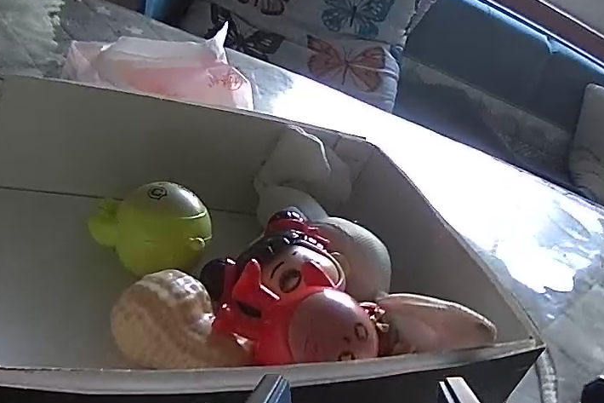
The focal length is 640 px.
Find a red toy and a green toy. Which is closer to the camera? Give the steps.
Red toy: pixel (316, 321), depth ~ 24.0 cm
Green toy: pixel (156, 228), depth ~ 28.4 cm
Comparison: 24.0 < 28.4
Closer to the camera: red toy
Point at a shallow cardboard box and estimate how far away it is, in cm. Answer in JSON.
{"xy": [0, 290], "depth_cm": 25.8}
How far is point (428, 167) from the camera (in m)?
0.629
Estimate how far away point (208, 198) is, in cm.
38.1
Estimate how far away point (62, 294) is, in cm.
27.6
